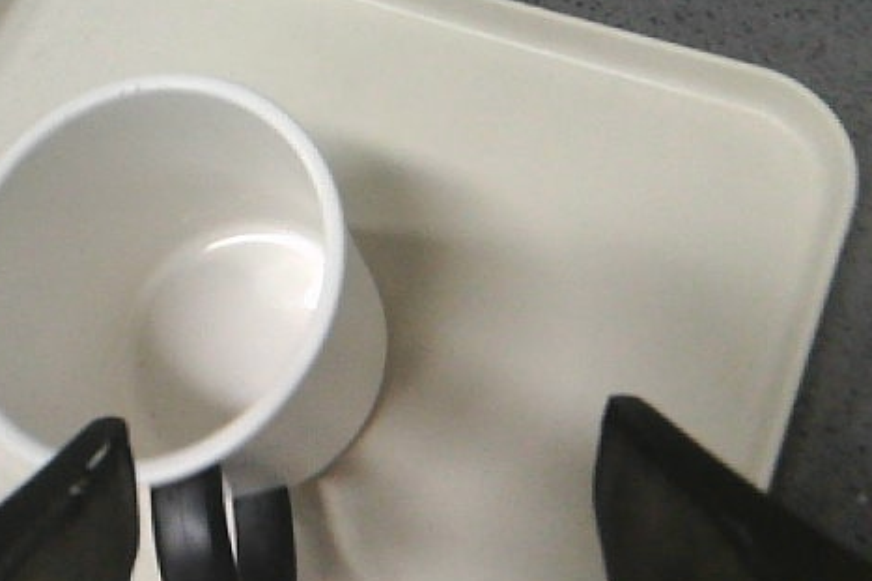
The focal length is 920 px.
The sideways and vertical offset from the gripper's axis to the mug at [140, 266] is 7 centimetres to the left and 4 centimetres down.
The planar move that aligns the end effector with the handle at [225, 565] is 3 centimetres to the left and 6 centimetres down.
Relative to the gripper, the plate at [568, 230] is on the right.
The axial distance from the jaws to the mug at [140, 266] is 17 centimetres.
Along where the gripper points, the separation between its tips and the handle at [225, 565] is 6 centimetres.
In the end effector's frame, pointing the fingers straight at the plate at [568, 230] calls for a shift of 6 centimetres to the right and 3 centimetres down.
